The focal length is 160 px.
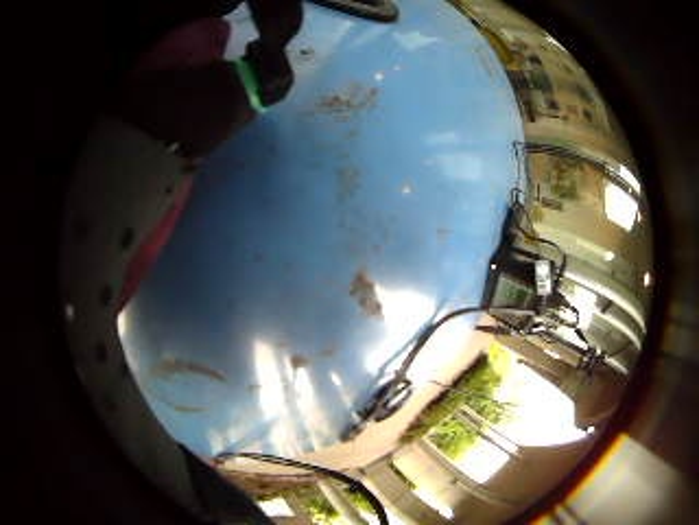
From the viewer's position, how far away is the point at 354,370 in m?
0.12

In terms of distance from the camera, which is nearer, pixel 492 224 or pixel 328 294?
pixel 328 294

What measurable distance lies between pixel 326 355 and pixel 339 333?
0.02 metres

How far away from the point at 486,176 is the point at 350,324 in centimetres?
19.4

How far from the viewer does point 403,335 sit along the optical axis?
13.9 cm

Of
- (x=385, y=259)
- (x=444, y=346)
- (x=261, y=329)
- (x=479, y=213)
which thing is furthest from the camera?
(x=444, y=346)

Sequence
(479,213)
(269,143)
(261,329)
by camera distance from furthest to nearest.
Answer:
(479,213) > (261,329) > (269,143)

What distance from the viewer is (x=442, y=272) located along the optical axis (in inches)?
5.33

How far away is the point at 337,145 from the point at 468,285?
0.22 metres

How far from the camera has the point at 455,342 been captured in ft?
0.89

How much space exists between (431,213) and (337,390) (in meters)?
0.17

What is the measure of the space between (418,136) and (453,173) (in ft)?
0.15

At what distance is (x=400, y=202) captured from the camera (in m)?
0.09

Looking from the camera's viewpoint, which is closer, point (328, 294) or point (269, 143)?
point (269, 143)

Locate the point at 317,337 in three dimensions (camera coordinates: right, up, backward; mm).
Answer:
(-22, -51, -91)

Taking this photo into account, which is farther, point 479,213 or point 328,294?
point 479,213

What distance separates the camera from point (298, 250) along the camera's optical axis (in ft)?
0.23

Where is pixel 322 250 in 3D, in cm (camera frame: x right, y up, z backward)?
(-1.5, 0.1, -7.6)

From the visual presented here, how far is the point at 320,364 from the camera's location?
10.0cm

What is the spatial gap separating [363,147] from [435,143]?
0.06 meters

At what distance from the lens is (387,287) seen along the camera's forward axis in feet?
0.35

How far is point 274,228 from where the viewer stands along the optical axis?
62 mm

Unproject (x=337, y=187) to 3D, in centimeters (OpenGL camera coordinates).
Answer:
(-0.8, 2.9, -7.0)
